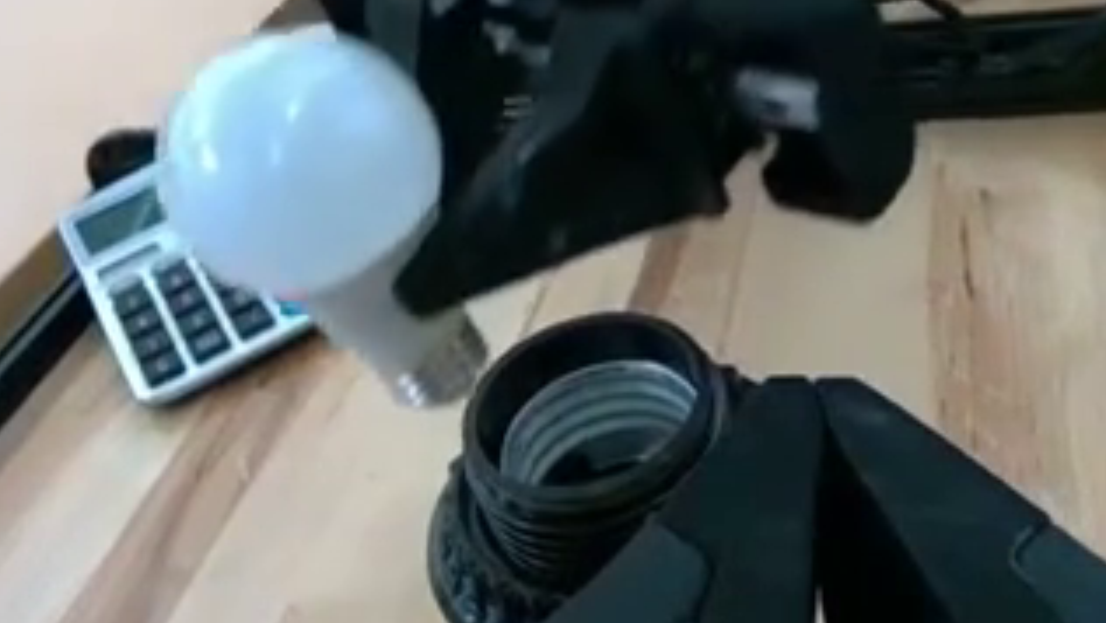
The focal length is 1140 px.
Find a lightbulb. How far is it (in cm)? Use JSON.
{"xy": [299, 180], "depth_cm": 23.0}
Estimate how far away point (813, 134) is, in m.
0.249
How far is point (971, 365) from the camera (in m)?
0.448
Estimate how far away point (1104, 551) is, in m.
0.370
